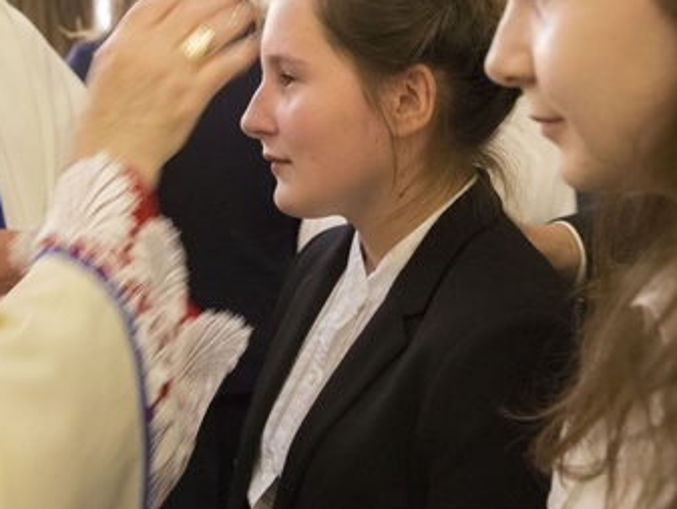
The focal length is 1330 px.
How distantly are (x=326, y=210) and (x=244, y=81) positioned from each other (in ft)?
2.71

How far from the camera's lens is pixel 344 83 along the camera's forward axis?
2011 mm

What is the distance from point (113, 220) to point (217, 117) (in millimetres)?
1311

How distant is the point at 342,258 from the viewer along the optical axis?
219 centimetres

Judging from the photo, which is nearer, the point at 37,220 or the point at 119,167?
the point at 119,167

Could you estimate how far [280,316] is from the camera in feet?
7.51

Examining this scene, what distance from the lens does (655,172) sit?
1.23 metres

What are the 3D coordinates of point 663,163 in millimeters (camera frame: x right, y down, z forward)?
(288, -82, 1221)

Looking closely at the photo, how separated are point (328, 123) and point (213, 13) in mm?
442

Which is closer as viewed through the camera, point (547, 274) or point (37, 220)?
point (547, 274)

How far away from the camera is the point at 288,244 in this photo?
293 centimetres

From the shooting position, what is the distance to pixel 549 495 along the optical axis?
5.34ft

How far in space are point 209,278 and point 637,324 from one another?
1579mm

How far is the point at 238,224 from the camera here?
2.81 meters

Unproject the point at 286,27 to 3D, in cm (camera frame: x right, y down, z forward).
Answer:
(-8, -35, 207)

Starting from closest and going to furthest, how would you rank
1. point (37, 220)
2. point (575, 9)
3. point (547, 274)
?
point (575, 9), point (547, 274), point (37, 220)

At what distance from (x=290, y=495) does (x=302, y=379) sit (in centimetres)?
25

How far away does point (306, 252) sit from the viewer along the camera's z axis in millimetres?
2320

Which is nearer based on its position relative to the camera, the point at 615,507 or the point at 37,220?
the point at 615,507

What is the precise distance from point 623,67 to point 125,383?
60 centimetres

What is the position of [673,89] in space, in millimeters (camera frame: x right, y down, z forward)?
(290, -144, 1187)

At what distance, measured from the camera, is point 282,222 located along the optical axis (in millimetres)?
2889

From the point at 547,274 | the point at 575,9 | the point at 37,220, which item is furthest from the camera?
the point at 37,220
